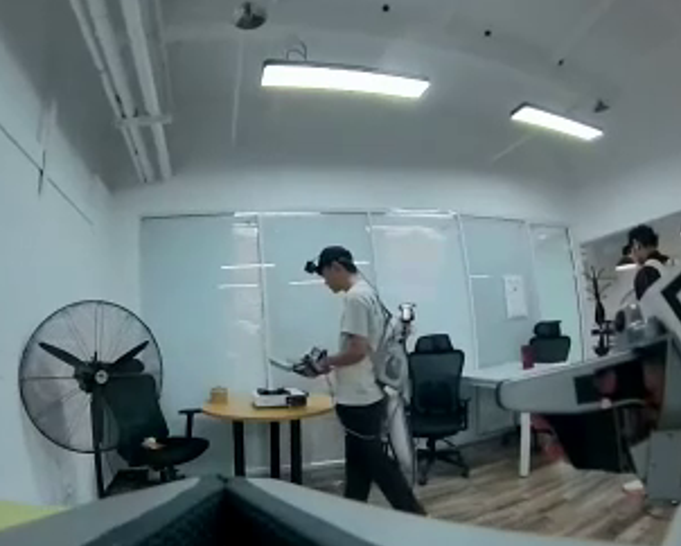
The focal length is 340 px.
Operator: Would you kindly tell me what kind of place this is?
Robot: It is an indoor office with a wood-look floor and glass panels.
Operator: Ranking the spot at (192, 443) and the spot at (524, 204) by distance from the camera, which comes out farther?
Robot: the spot at (524, 204)
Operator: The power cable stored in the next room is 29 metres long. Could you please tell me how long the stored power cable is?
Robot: 29 metres
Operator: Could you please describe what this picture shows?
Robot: A person in a cap and light T-shirt walks through an office holding a device, with a round wooden table, black office chairs and a large black fan nearby.
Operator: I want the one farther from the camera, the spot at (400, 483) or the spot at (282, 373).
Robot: the spot at (282, 373)
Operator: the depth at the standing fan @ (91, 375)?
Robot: 1.28 meters
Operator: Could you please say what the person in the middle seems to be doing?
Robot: Walking while handling a device
